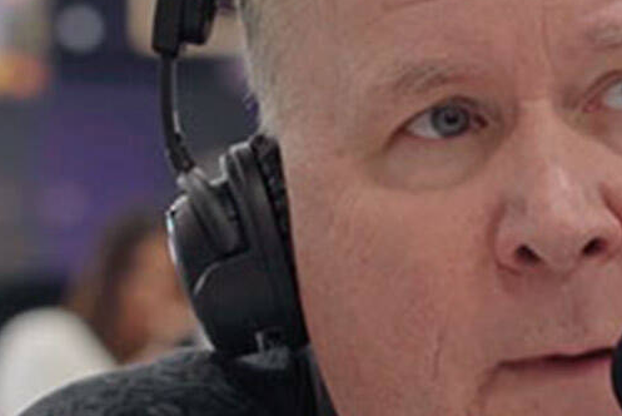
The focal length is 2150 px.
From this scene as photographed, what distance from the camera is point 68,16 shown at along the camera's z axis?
20.4 m

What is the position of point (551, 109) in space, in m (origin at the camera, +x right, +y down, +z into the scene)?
(0.11, -0.05, 1.00)

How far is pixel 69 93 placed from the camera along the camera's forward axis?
20.9 m

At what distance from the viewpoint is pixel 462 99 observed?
1008mm

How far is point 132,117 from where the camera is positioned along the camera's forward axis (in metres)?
20.9

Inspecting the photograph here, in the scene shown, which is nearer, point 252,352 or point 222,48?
point 252,352

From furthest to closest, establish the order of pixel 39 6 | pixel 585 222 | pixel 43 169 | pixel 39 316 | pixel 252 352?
pixel 43 169, pixel 39 6, pixel 39 316, pixel 252 352, pixel 585 222

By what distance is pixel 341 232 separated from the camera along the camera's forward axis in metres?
1.05

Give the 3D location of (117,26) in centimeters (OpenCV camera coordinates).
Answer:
(-184, -172, 2047)

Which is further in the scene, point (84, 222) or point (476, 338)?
point (84, 222)

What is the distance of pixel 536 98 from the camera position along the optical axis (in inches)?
39.6

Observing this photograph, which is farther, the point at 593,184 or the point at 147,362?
the point at 147,362

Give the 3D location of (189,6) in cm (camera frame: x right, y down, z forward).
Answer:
(-7, -12, 126)

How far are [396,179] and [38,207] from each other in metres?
19.7

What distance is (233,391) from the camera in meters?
1.23

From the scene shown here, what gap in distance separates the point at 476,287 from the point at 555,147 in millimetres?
75

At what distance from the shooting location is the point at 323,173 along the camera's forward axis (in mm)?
1061

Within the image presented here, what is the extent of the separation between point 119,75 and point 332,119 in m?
20.0

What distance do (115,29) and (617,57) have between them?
19.6 m

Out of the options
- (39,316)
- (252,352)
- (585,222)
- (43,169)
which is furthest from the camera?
(43,169)

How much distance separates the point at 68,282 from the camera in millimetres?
11980

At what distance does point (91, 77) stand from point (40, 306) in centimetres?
1077

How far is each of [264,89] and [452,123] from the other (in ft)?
0.47
